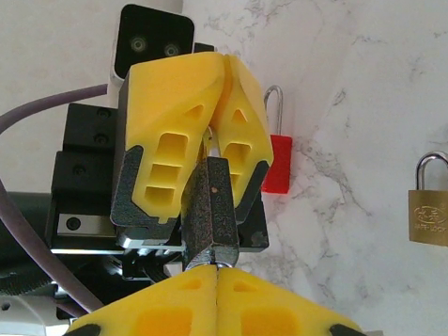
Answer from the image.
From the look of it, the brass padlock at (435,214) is 16.2 cm from the camera.
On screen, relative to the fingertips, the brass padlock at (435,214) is higher.
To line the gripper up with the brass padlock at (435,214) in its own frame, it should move 9.6 cm to the right and 2.4 cm down.
